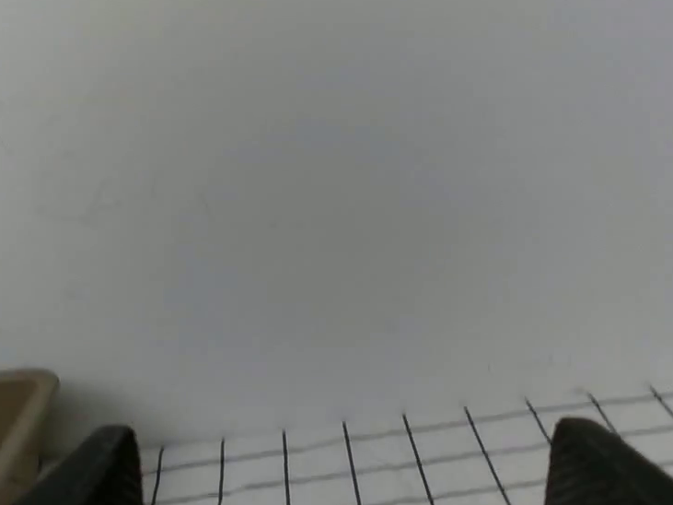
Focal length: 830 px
- How far is the point at (214, 44) from where the picture was taken, in centimetres? Number only.
= 55.2
- Taking 25 cm as the threshold, is the wall at (296, 151) beyond it from the camera? (yes/no)
= Yes.
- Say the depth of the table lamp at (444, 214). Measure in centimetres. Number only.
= Not in the image.
